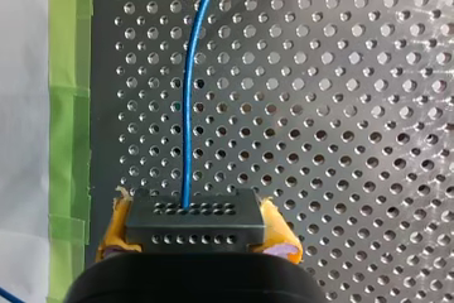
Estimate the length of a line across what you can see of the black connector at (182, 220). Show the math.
True size ≈ 4.0 cm
Endpoints: (128, 220), (261, 220)
Size in pixels = 261 − 128 = 133 px
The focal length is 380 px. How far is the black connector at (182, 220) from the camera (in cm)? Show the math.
Distance from the camera = focal length × true size ÷ size in pixels = 380 × 4.0 ÷ 133 = 11.4 cm
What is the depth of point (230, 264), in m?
0.080
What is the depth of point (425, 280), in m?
0.315
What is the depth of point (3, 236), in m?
0.405
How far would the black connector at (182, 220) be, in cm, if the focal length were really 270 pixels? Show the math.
Distance from the camera = focal length × true size ÷ size in pixels = 270 × 4.0 ÷ 133 = 8.1 cm
